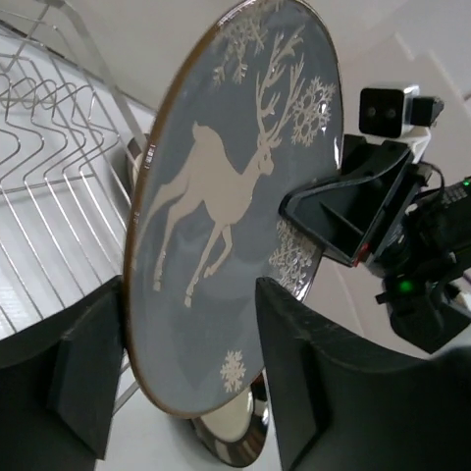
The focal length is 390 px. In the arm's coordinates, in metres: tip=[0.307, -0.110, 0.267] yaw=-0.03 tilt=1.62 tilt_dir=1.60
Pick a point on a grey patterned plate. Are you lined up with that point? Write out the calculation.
Grey patterned plate: at (247, 128)
Where the gripper would land, going straight down: (164, 296)
Gap right in the image ≈ -0.001 m
Gap up in the image ≈ 0.077 m
Image right, in the arm's axes = (cos(yaw), sin(yaw)) = (cos(-0.03), sin(-0.03)) = (1.000, -0.030)
Image up, in the arm's axes = (-sin(yaw), cos(yaw)) = (0.030, 1.000)
Move = gap right × image right + gap up × image up = -0.001 × (1.000, -0.030) + 0.077 × (0.030, 1.000) = (0.001, 0.077) m
New position = tip + move = (0.307, -0.110) + (0.001, 0.077) = (0.308, -0.033) m
Distance to move = √(0.001² + 0.077²) = 0.077 m
Lined up (within 0.02 m)? 0.077 ≥ 0.02, so no
